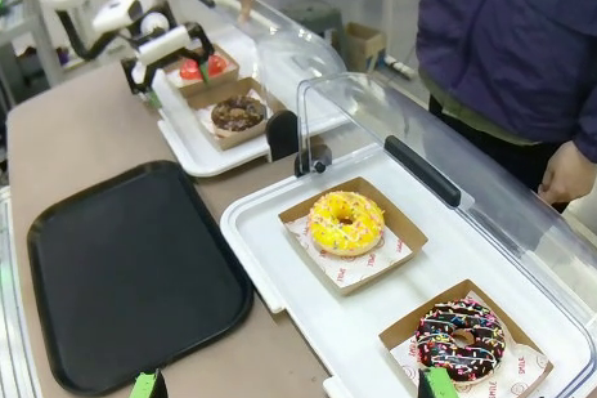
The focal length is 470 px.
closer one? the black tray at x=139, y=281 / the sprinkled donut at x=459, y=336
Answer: I'd say the sprinkled donut.
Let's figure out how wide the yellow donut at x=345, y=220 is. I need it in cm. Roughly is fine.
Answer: 9 cm wide.
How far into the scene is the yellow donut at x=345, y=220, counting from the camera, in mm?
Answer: Its depth is about 588 mm.
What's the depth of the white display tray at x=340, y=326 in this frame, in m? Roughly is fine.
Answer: I'd estimate 0.51 m.
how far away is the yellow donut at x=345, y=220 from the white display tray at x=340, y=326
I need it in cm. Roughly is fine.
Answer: Just about 14 cm.
